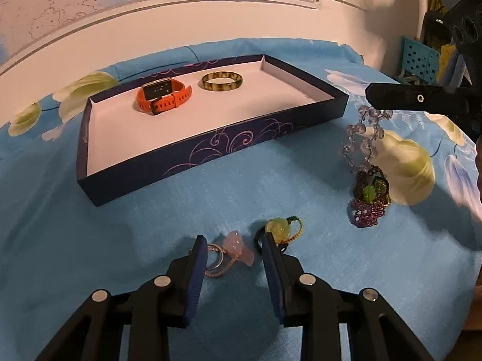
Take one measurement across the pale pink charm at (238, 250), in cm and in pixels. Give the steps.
Real size ≈ 2.5 cm
Edge pixels: (227, 235), (250, 266)
Size in the image = √((250 - 227)² + (266 - 235)²) = 39 px
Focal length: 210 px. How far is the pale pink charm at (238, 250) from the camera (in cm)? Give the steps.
Distance = focal length × real size / size in the image = 210 × 2.5 / 39 = 13.5 cm
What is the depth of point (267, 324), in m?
0.098
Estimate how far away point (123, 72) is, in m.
0.292
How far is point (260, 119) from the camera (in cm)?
17.6
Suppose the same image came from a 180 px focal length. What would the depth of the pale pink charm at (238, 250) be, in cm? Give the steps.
Distance = focal length × real size / size in the image = 180 × 2.5 / 39 = 11.5 cm
